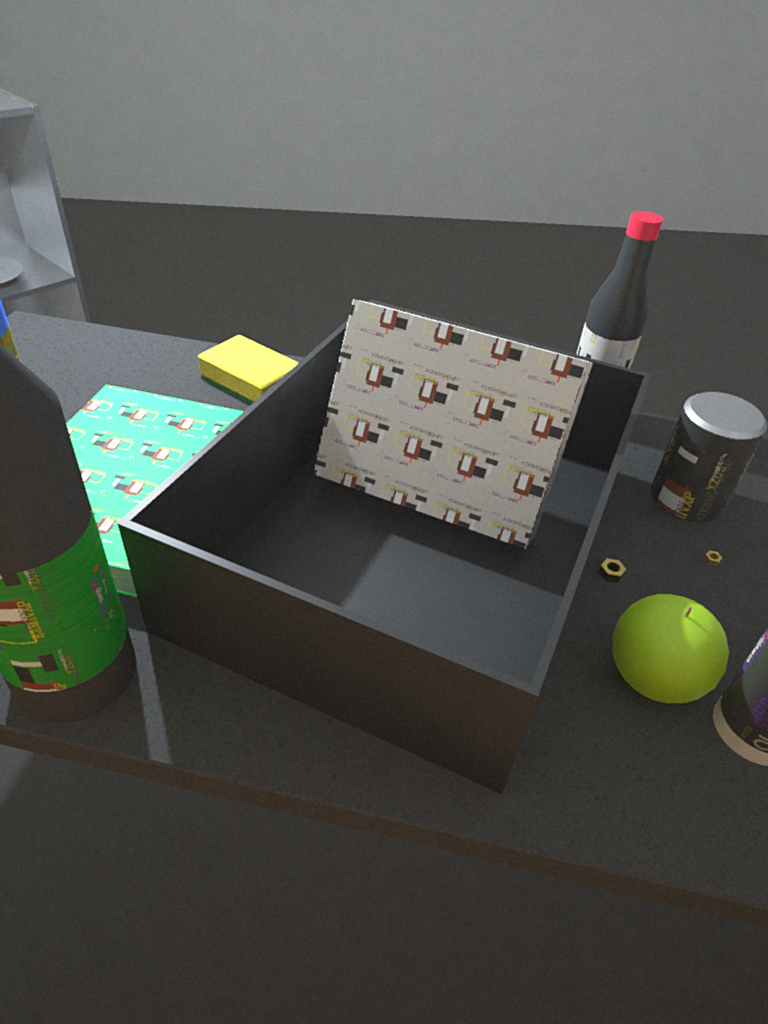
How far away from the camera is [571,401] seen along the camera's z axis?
1.887 ft

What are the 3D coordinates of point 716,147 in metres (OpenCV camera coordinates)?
(1.647, -1.805, 3.470)

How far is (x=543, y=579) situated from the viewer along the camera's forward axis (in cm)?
62.6

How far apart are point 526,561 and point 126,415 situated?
1.402ft

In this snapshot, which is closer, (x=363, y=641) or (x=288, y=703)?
(x=363, y=641)

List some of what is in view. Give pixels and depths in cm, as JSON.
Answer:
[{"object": "nut", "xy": [613, 567], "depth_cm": 64.1}, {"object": "bottle", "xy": [622, 297], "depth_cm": 70.6}]

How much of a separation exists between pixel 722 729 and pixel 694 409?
0.290 meters

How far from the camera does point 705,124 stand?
3400 millimetres

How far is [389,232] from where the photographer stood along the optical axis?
3484 mm

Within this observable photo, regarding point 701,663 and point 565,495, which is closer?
point 701,663

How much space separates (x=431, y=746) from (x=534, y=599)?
0.596ft

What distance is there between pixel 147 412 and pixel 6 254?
3.630 feet

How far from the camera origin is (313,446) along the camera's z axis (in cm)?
73.1

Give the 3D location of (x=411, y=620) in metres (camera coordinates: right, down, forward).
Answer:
(0.023, 0.090, 0.583)

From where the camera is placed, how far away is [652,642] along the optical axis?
0.503 m

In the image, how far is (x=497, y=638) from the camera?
57.4cm

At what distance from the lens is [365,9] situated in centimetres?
306.8

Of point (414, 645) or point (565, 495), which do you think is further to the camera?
point (565, 495)
